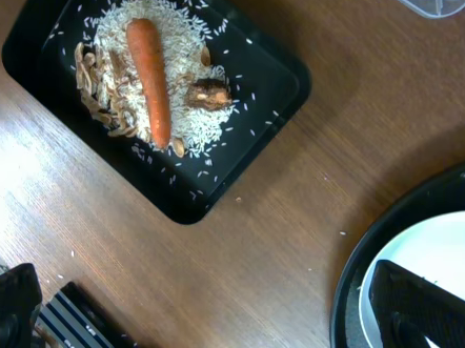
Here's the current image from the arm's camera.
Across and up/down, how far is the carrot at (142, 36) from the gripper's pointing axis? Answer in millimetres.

Move 62 millimetres left and 36 millimetres up.

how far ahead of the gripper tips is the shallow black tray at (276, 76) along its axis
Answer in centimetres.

25.5 centimetres ahead.

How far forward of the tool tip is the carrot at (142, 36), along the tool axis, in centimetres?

About 26.6 centimetres along the axis.

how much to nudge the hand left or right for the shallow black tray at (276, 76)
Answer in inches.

Estimate: 2.5 inches right.

